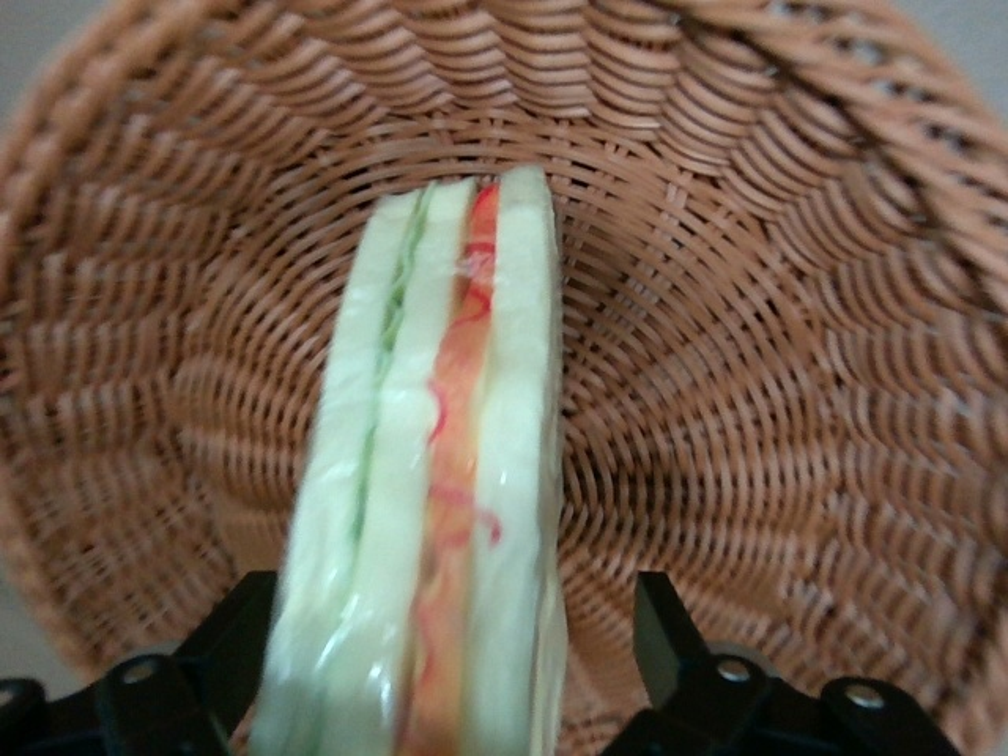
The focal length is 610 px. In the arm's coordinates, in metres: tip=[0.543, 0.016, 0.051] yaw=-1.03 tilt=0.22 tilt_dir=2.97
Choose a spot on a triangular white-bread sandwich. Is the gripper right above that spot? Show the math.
Triangular white-bread sandwich: at (433, 518)
Where the gripper would land: (488, 504)
Error right in the image ~ 0.003 m
Error up in the image ~ 0.042 m, after correcting for the viewing angle (in raw pixels, the point is below the landing spot)
Image right, in the arm's axes = (cos(yaw), sin(yaw)) = (cos(-1.03), sin(-1.03)) = (0.515, -0.857)
Image up, in the arm's axes = (-sin(yaw), cos(yaw)) = (0.857, 0.515)
Move = error right * image right + error up * image up = 0.003 * (0.515, -0.857) + 0.042 * (0.857, 0.515) = (0.038, 0.019) m
Target = tip + move = (0.543, 0.016) + (0.038, 0.019) = (0.581, 0.035) m
Distance to move = sqrt(0.038**2 + 0.019**2) = 0.042 m
Lined up (within 0.02 m)? 0.042 >= 0.02, so no
